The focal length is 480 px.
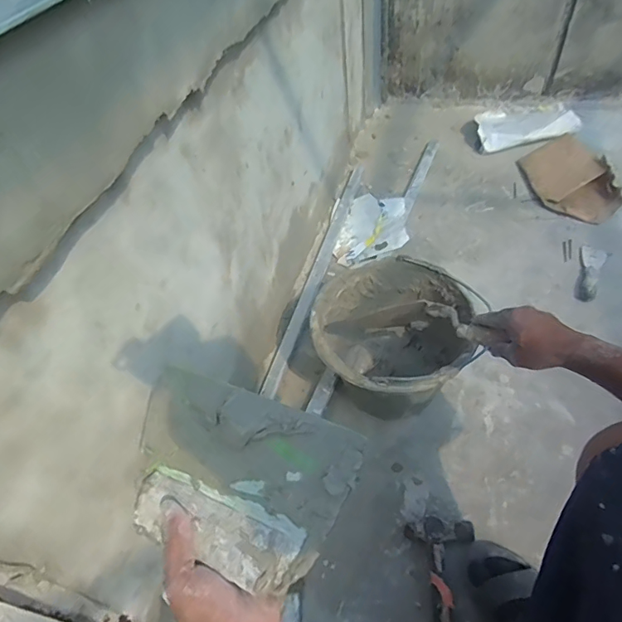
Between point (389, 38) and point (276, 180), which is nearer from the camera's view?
point (276, 180)

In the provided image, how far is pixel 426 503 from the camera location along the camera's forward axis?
0.812 metres

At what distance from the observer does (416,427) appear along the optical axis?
892 mm

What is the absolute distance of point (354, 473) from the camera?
1.189 ft

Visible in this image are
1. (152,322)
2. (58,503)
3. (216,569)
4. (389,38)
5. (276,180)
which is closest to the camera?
(216,569)

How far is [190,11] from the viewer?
0.540 meters

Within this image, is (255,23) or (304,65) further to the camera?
(304,65)

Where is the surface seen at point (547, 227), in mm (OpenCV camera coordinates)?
(603, -212, 1188)

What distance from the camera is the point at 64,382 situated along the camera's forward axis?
48.0cm

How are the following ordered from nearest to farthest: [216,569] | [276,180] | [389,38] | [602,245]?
[216,569]
[276,180]
[602,245]
[389,38]

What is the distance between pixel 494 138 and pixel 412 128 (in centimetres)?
27.7

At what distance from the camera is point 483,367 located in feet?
3.154

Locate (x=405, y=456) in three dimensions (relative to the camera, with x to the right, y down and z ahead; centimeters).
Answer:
(17.4, 26.5, 86.5)

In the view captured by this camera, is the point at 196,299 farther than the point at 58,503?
Yes

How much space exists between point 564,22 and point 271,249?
114.8 centimetres

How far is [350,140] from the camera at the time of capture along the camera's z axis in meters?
1.473

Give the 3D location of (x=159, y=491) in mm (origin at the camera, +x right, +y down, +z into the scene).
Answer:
(-127, 152, 408)

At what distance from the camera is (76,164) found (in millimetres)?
418

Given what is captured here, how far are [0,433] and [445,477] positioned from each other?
26.77 inches

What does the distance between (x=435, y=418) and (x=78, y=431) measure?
0.627 m

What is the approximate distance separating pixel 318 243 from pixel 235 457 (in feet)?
2.970

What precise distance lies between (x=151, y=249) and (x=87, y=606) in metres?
0.439

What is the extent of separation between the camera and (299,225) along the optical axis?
1134mm
